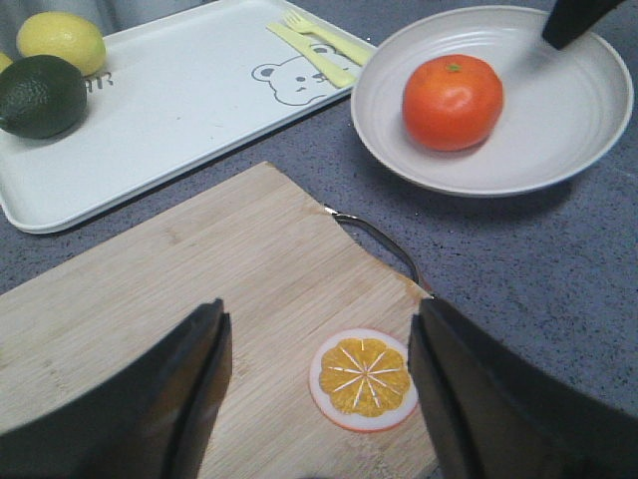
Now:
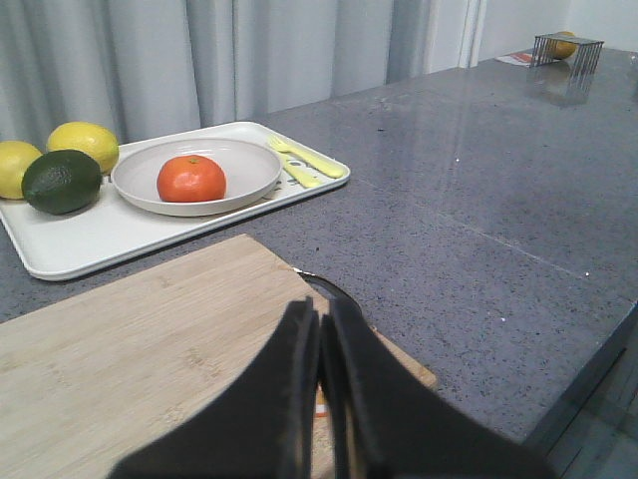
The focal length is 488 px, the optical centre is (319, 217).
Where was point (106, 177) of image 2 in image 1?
[94, 81]
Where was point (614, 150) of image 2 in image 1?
out of view
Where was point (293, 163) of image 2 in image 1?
[317, 49]
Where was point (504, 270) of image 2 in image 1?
[592, 198]
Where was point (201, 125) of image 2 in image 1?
[202, 1]
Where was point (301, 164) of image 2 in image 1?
[328, 50]
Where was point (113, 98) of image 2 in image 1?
out of view
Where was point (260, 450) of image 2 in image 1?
on the gripper
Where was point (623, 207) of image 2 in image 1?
out of view
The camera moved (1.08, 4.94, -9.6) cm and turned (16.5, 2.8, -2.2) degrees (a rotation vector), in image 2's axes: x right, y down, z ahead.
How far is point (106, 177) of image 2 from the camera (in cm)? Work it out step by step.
In image 1: (94, 81)
Lens distortion: small
Corrected for the turn = (94, 81) rotated by (-16.5, -2.8, 2.2) degrees = (77, 215)
Parallax in y = 215 − 177 = 38 px
Pixels from centre = 215 − 217 = -2 px
Depth = (focal length × move down − pixels from centre × move ahead) ÷ parallax = (488 × 4.94 − (-2) × (-9.6)) ÷ 38 = (2410.72 − 19.2) ÷ 38 = 2391.52 ÷ 38 = 62.9 cm
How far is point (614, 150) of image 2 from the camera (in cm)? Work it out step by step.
In image 1: out of view, so can't triangulate
Depth by eye ≈ 74.5 cm
